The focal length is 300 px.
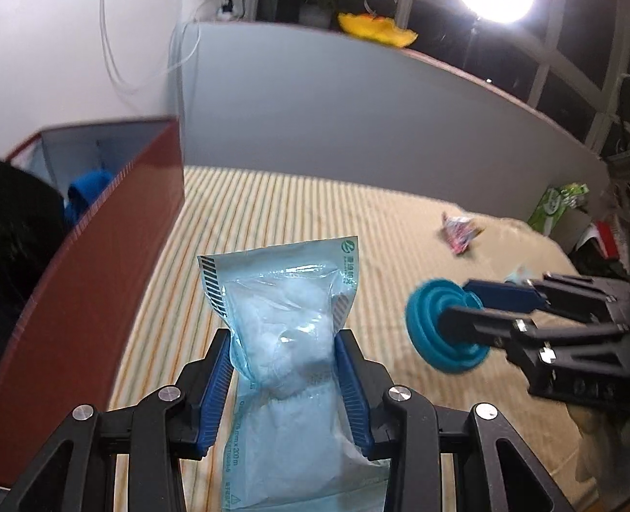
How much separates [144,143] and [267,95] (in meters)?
0.444

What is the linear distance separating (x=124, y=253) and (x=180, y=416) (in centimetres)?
15.9

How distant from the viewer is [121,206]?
167mm

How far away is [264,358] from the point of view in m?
0.104

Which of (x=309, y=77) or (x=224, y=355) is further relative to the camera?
(x=309, y=77)

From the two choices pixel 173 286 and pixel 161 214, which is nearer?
pixel 173 286

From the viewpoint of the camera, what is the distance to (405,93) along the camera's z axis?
0.576 metres

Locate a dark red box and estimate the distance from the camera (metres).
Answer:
(96, 287), 0.146 metres

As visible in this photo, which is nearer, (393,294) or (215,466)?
(215,466)

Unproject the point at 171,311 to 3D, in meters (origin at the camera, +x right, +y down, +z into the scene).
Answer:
(-0.100, 0.039, 0.192)

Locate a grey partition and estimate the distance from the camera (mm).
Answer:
(364, 97), 586 mm

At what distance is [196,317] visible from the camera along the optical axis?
0.635 ft

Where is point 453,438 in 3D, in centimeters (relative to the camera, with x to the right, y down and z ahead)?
(3.9, 4.8, 6.3)

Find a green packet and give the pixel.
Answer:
(558, 204)

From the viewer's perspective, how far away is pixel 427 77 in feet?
1.798

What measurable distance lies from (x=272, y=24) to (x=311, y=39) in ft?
0.284

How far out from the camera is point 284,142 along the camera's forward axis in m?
0.650

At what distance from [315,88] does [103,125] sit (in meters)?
0.488

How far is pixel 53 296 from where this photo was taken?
0.101 m

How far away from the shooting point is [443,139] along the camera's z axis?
0.646 meters
